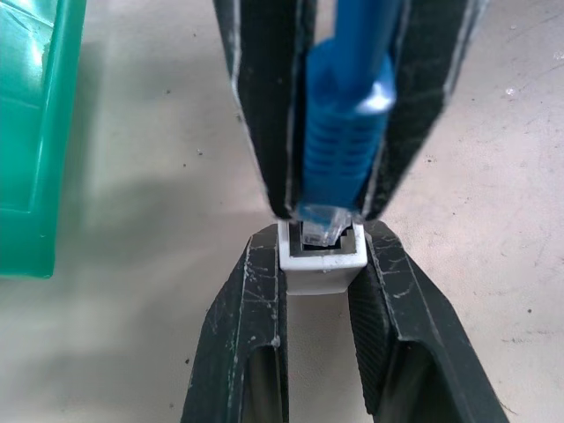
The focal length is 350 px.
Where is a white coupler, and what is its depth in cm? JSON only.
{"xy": [322, 259], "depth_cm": 7.4}
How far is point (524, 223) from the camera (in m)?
0.097
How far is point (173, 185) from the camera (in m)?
0.112
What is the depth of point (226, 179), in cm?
11.0
